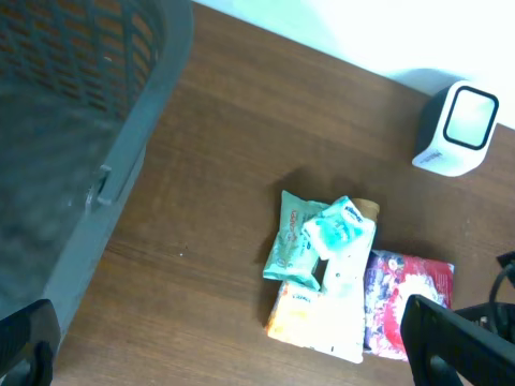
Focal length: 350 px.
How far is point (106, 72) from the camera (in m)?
0.373
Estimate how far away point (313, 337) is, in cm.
45.1
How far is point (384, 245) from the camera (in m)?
0.529
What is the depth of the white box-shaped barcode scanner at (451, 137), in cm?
51.6
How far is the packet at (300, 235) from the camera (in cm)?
49.3
